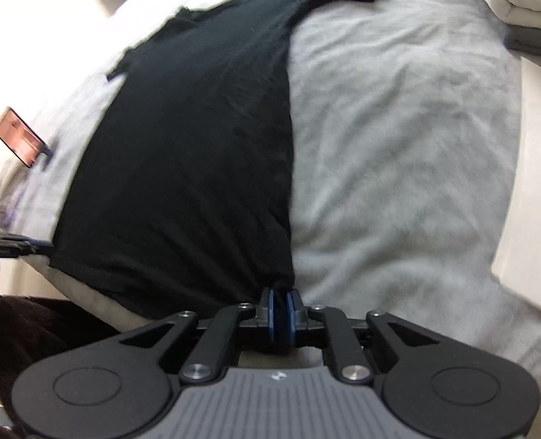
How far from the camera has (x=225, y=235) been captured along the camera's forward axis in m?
0.196

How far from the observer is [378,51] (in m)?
0.220

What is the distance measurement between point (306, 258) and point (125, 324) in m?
0.178

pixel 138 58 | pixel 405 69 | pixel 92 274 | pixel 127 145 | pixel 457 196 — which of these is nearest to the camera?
pixel 457 196

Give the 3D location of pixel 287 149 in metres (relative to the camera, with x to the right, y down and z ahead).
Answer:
(0.013, -0.055, 0.208)

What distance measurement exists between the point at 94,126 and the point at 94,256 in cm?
30.6

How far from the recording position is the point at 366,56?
0.727 feet

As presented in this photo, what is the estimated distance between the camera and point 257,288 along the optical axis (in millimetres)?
170

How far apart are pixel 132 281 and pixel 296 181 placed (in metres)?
0.163

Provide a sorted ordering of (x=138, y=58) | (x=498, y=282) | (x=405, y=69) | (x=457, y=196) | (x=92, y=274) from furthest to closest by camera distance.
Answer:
(x=138, y=58), (x=92, y=274), (x=405, y=69), (x=457, y=196), (x=498, y=282)

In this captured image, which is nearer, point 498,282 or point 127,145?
point 498,282

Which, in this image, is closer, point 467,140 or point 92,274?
point 467,140

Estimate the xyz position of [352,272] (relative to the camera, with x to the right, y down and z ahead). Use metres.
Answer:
(0.049, 0.031, 0.153)

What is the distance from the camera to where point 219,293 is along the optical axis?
0.587 feet

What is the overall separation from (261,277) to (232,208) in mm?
60

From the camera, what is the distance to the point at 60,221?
321 millimetres

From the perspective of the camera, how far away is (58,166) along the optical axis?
429mm

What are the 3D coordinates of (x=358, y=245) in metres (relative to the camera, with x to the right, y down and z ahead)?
(0.053, 0.016, 0.158)

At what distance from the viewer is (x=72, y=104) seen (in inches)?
22.93

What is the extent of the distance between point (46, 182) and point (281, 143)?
1.785 feet

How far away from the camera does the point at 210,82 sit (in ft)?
0.934

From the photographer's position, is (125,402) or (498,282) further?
(498,282)

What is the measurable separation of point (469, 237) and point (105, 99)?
2.025ft
